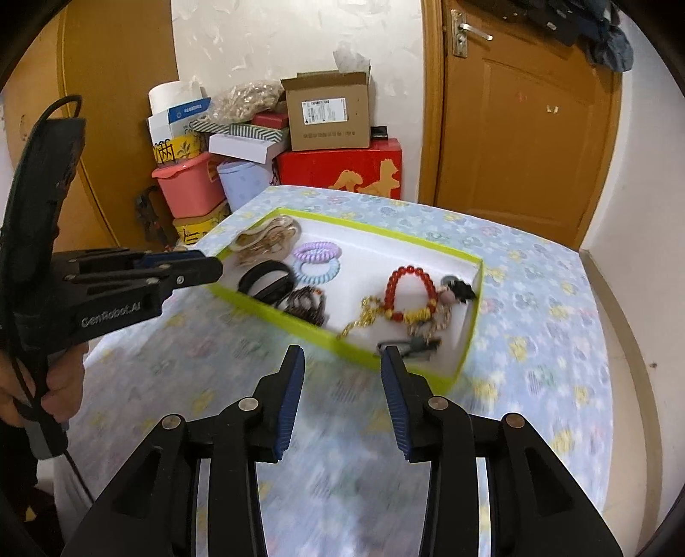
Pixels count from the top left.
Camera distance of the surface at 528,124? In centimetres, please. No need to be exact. 63
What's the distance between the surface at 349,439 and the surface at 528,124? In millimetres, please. 1068
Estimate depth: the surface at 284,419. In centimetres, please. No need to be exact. 8
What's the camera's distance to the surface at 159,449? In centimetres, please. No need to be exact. 5
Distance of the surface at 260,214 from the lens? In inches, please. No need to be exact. 16
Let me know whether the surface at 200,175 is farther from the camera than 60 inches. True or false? false
